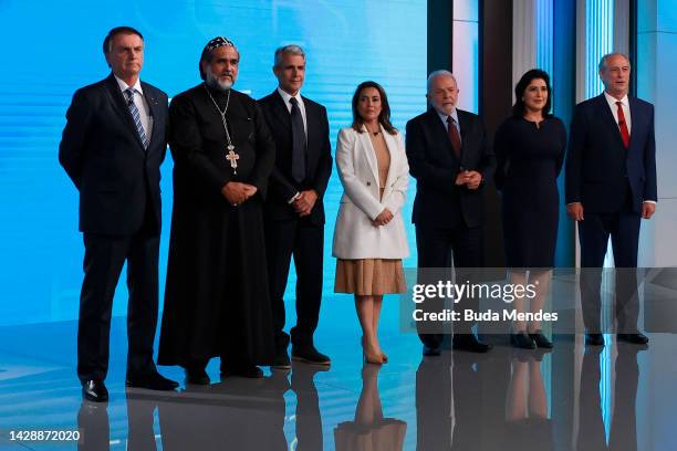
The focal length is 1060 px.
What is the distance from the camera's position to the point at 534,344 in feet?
20.0

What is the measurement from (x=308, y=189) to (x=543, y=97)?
149 centimetres

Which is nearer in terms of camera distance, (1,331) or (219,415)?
(219,415)

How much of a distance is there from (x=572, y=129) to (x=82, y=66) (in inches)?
129

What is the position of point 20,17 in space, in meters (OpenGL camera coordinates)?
(-2.06, 1.35, -6.88)

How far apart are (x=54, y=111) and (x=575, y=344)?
371 centimetres

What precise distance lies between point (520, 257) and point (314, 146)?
4.65ft

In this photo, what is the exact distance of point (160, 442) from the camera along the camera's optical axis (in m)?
3.96

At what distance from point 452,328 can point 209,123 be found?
6.50 ft

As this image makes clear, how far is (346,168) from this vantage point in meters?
5.47

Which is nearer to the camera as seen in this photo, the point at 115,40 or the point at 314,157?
the point at 115,40

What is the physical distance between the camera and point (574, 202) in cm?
617

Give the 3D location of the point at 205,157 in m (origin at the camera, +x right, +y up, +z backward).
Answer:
(-0.62, 0.31, -4.91)

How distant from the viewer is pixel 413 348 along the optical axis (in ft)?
20.0

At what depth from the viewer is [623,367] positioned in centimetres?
552

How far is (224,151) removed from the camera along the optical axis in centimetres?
501

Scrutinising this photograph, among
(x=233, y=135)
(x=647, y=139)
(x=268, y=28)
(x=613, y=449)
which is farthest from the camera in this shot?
(x=268, y=28)

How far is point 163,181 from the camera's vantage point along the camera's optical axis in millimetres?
7582

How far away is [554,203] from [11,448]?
133 inches

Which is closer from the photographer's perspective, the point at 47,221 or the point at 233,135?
the point at 233,135

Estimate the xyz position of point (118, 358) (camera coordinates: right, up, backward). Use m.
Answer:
(-1.19, -0.72, -5.73)

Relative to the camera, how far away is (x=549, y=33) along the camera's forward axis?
8.63m

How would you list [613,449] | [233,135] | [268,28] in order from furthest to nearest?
[268,28] → [233,135] → [613,449]
